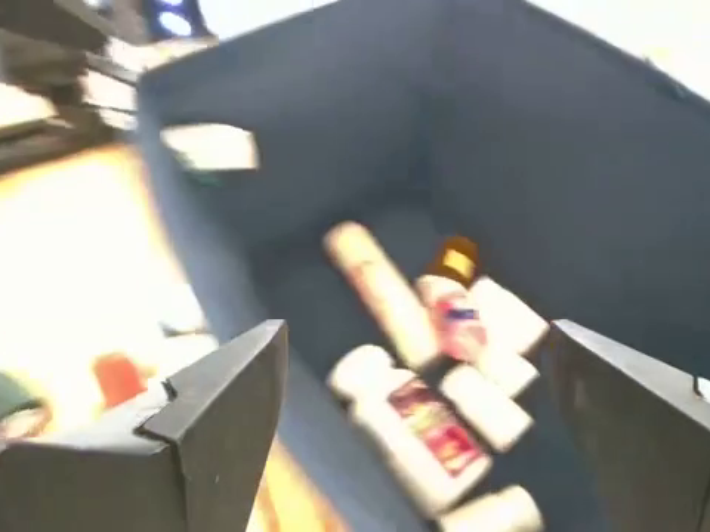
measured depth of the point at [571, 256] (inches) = 15.7
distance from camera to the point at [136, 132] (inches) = 11.0
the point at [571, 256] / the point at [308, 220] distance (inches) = 9.5
